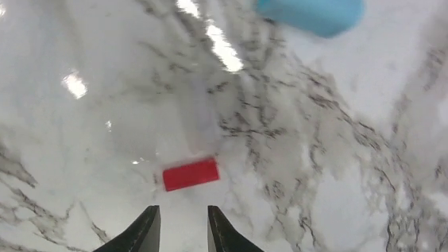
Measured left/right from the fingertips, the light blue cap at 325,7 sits six centimetres to the right.
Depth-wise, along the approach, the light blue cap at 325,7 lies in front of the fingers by five centimetres.
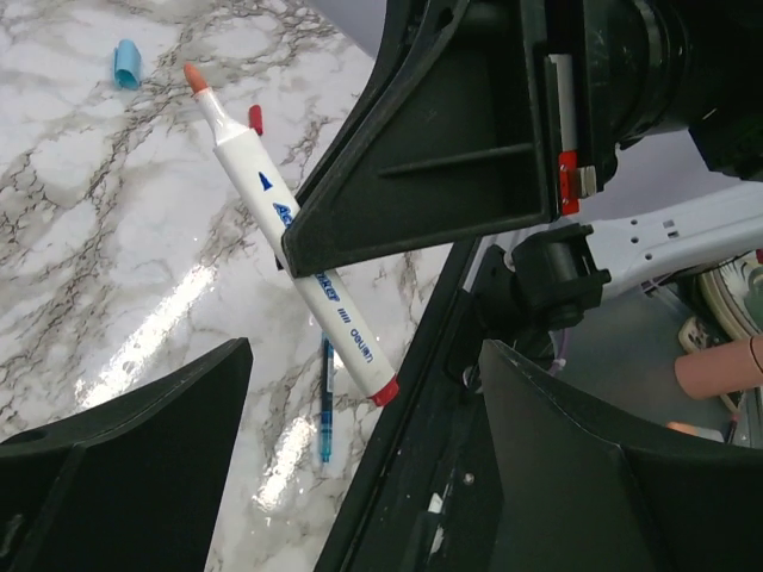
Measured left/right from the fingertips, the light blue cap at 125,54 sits twenty-two centimetres to the left.
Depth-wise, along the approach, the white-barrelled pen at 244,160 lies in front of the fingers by two centimetres.
